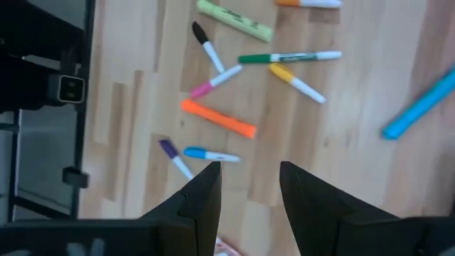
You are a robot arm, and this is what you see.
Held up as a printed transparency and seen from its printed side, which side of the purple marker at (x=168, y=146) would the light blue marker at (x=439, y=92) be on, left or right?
right

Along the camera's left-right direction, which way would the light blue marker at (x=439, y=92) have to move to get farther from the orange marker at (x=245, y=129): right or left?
right

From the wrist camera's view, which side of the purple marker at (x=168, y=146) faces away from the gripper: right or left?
left

